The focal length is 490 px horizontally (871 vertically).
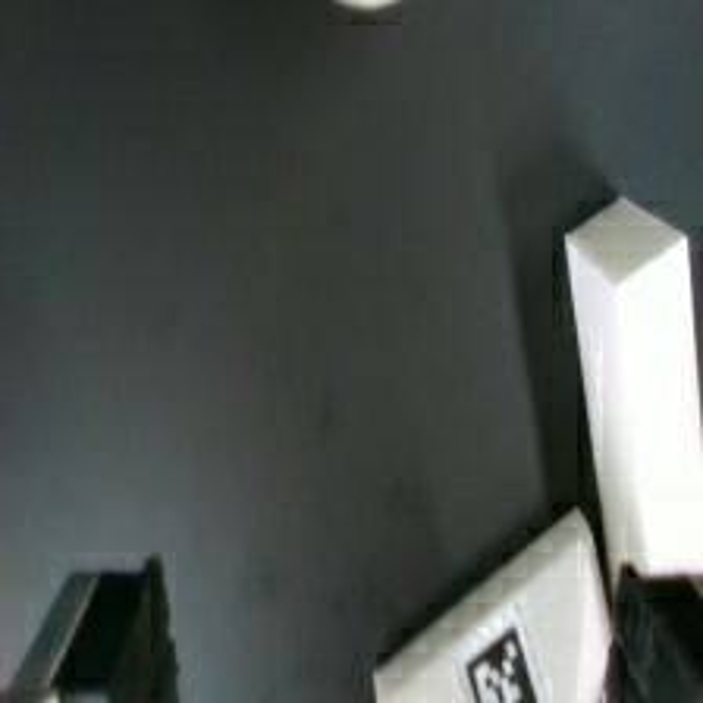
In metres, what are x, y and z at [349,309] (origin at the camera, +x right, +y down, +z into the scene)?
(-0.002, -0.007, 0.163)

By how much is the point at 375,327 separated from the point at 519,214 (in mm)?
52

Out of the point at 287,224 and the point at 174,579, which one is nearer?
the point at 287,224

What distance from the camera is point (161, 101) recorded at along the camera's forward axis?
0.472ft

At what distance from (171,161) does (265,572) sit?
86mm

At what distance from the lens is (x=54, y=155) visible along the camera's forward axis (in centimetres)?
14.4

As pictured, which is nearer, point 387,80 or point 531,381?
point 387,80

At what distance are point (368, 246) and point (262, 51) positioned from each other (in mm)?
46

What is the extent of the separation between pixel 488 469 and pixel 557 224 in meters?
0.054

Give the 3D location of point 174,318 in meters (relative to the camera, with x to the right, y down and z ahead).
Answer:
(-0.058, -0.005, 0.157)

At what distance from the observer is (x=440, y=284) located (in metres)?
0.165

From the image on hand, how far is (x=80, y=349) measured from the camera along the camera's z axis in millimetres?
156

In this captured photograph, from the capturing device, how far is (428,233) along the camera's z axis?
0.161 meters

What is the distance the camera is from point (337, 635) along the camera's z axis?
0.619ft

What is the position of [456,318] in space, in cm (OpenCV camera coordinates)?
(3.4, -0.5, 16.8)

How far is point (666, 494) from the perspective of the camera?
0.152 m

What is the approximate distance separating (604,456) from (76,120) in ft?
0.579

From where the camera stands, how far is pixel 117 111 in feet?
0.470

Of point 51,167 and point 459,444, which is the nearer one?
point 51,167

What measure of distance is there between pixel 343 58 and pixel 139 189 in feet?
0.212

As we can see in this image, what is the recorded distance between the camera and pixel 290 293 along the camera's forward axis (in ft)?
0.525
